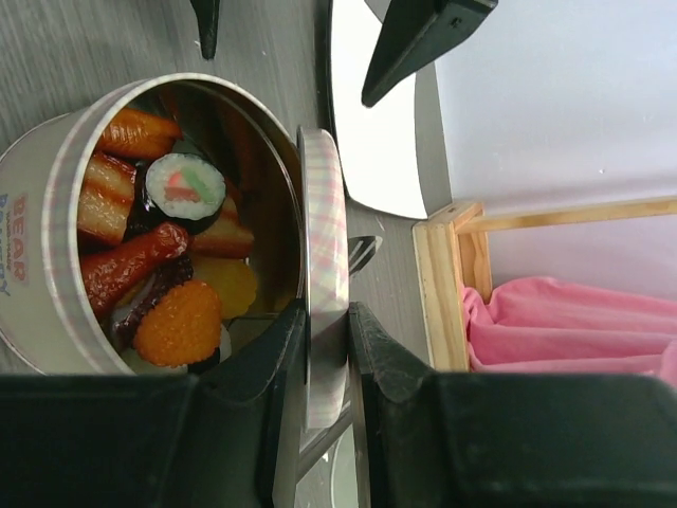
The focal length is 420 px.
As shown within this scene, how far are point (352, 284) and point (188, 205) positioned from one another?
0.788 ft

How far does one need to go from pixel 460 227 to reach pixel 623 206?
20.1 centimetres

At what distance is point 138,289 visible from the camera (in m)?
0.168

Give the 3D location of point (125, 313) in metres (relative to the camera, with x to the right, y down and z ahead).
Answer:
(-0.079, 0.021, 0.157)

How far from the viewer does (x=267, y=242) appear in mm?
224

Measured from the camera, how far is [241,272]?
20.7 centimetres

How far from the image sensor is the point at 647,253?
65.1 cm

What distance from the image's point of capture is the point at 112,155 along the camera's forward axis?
16.8cm

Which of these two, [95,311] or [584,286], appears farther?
[584,286]

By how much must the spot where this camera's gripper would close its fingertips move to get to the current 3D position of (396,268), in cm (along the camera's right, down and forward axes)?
(7.7, -0.7, 34.4)

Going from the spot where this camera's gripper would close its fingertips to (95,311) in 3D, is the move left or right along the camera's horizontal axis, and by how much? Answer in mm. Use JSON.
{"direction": "left", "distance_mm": 84}

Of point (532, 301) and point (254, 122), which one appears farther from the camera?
point (532, 301)

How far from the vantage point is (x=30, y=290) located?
130 mm

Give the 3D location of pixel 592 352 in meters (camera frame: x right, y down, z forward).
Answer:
(0.315, 0.114, 0.499)

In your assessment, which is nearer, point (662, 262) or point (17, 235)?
point (17, 235)

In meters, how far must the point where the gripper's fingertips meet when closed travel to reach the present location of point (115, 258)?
0.084

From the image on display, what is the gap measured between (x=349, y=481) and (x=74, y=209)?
34.1 centimetres

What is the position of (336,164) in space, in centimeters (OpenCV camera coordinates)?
(0.1, -3.2, 14.0)

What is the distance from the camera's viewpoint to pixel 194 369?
0.175 m

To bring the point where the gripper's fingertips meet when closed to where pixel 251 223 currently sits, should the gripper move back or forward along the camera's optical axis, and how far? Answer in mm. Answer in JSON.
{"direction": "forward", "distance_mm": 78}

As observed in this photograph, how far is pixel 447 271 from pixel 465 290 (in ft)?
0.643

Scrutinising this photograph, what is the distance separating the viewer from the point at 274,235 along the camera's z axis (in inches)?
8.79

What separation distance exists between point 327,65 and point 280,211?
0.191 metres

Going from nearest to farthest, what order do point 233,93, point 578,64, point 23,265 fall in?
point 23,265 → point 233,93 → point 578,64

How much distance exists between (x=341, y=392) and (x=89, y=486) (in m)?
0.112

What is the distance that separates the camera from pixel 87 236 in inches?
6.17

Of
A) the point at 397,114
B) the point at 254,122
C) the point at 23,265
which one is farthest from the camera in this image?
the point at 397,114
